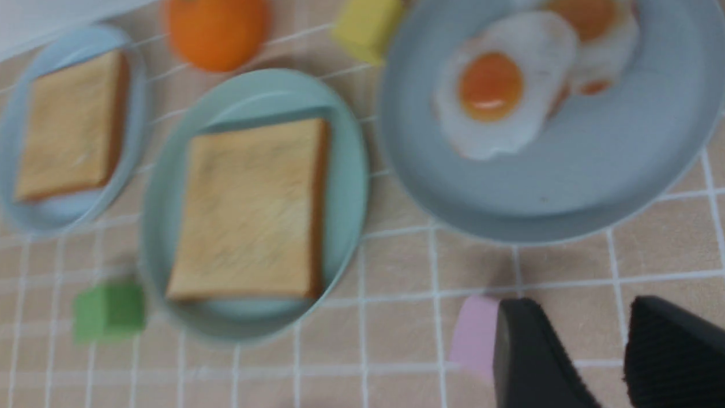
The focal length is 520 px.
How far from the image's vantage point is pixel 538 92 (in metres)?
0.279

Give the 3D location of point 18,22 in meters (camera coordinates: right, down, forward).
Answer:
(-0.340, -0.179, 0.526)

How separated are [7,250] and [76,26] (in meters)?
0.230

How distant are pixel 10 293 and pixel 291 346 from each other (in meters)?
0.325

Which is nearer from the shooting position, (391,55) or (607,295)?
(607,295)

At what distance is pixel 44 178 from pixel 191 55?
7.93 inches

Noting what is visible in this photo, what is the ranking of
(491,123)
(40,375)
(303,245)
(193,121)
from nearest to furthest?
(491,123) < (303,245) < (193,121) < (40,375)

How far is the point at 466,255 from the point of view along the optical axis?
0.992 feet

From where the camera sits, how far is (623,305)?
0.259 m

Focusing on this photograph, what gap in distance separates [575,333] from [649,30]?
0.167m

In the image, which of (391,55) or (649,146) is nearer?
(649,146)

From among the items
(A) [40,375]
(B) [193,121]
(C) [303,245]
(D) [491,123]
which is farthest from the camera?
(A) [40,375]

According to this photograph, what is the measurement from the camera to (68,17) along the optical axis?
20.55 inches

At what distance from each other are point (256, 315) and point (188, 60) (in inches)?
7.64

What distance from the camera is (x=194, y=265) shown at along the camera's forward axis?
0.374 metres

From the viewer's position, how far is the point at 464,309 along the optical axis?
0.861 ft

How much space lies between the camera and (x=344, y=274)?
13.28 inches

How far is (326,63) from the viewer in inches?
15.11

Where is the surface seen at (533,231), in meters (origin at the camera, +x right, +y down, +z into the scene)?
(0.091, 0.014, 0.278)

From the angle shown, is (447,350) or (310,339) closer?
(447,350)

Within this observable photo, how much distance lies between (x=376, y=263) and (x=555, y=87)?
145 millimetres

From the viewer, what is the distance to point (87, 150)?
0.456 meters

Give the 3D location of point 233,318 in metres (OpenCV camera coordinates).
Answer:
(-0.090, 0.080, 0.367)
